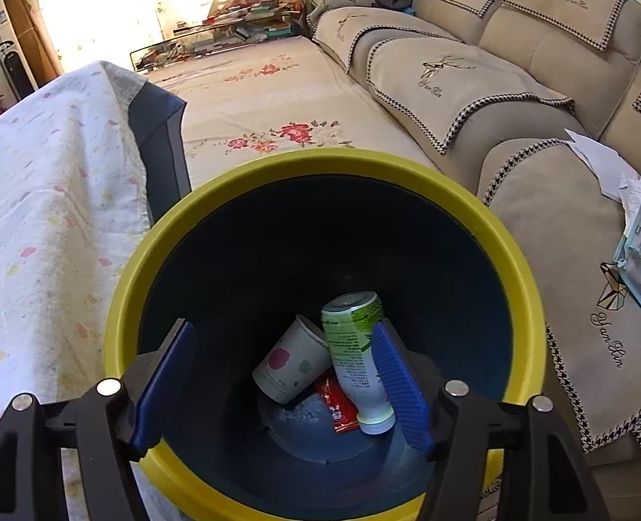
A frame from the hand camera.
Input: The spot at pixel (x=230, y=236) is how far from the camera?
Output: 21.9 centimetres
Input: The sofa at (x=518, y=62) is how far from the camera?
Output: 89.8 centimetres
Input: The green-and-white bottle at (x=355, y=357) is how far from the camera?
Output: 27.3 centimetres
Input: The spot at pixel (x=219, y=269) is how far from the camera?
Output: 22.3 centimetres
